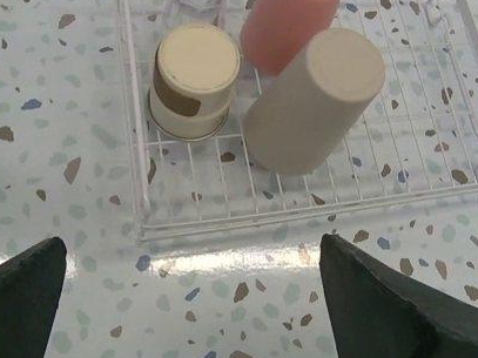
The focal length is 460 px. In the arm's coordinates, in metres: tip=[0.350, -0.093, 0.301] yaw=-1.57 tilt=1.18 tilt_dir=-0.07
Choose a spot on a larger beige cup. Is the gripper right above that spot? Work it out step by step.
Larger beige cup: pixel (309, 108)
Spot straight below the gripper: (153, 298)
Error right in the picture ≈ 0.099 m
Error up in the picture ≈ 0.124 m
Picture right, in the arm's axes = (cos(yaw), sin(yaw)) = (cos(-1.57), sin(-1.57)) = (0.001, -1.000)
Picture up, in the arm's axes = (-sin(yaw), cos(yaw)) = (1.000, 0.001)
Move = error right × picture right + error up × picture up = 0.099 × (0.001, -1.000) + 0.124 × (1.000, 0.001) = (0.124, -0.099) m
Target = tip + move = (0.350, -0.093) + (0.124, -0.099) = (0.474, -0.192) m
Length of the move = √(0.124² + (-0.099)²) = 0.159 m
Lined up (within 0.02 m)? 0.159 ≥ 0.02, so no
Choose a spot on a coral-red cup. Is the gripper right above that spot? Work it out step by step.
Coral-red cup: pixel (296, 5)
Spot straight below the gripper: (153, 298)
Error right in the picture ≈ 0.098 m
Error up in the picture ≈ 0.221 m
Picture right, in the arm's axes = (cos(yaw), sin(yaw)) = (cos(-1.57), sin(-1.57)) = (0.001, -1.000)
Picture up, in the arm's axes = (-sin(yaw), cos(yaw)) = (1.000, 0.001)
Move = error right × picture right + error up × picture up = 0.098 × (0.001, -1.000) + 0.221 × (1.000, 0.001) = (0.221, -0.098) m
Target = tip + move = (0.350, -0.093) + (0.221, -0.098) = (0.571, -0.191) m
Length of the move = √(0.221² + (-0.098)²) = 0.242 m
Lined up (within 0.02 m)? 0.242 ≥ 0.02, so no
